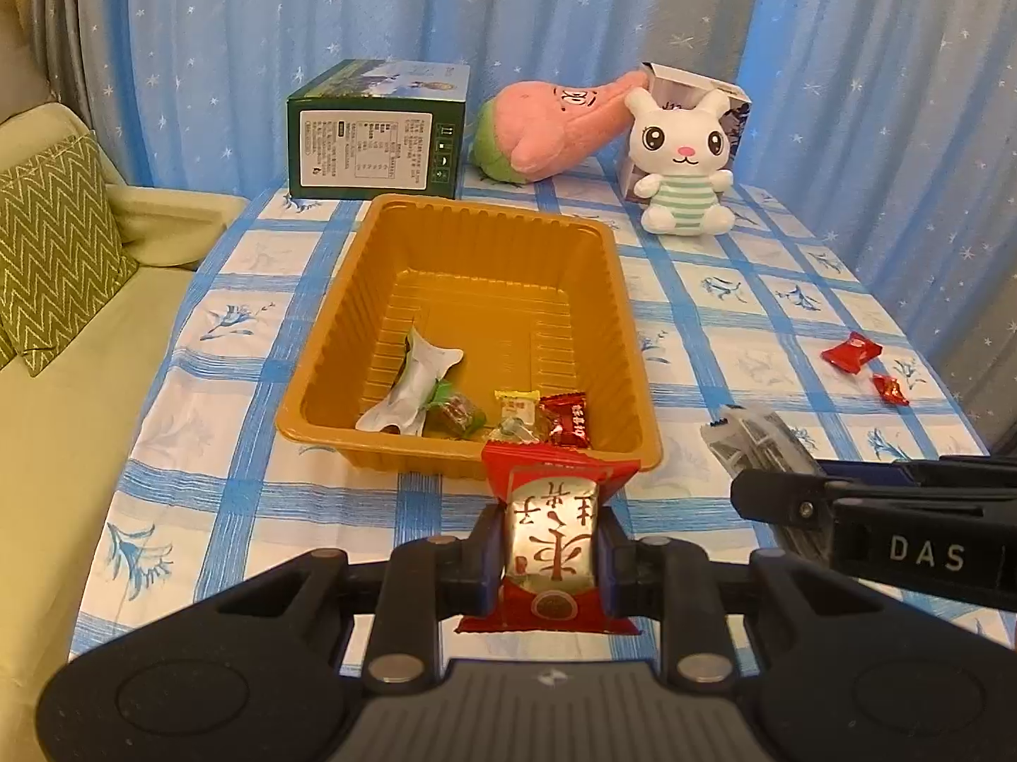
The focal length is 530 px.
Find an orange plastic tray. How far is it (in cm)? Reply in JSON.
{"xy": [527, 291], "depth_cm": 47.8}
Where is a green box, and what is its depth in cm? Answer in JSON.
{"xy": [370, 129], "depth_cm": 50.5}
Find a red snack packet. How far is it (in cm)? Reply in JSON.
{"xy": [849, 355], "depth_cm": 49.2}
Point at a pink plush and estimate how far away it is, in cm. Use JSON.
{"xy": [535, 131], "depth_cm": 58.3}
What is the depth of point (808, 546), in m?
0.153
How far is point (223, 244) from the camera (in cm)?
45.8
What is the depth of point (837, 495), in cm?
14.2
